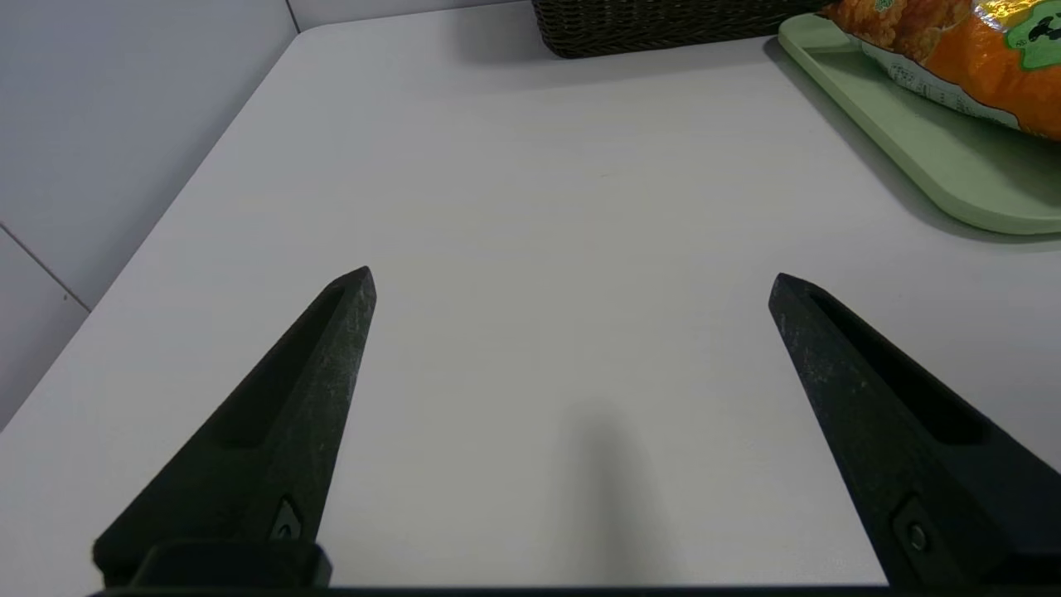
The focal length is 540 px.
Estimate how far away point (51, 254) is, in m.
0.267
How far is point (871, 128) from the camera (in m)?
0.306
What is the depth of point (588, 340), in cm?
22.9
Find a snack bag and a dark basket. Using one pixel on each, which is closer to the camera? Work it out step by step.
Snack bag: at (966, 50), depth ≈ 29.8 cm
Dark basket: at (591, 27), depth ≈ 41.1 cm
Compare the depths: 29.8 < 41.1
Closer: snack bag
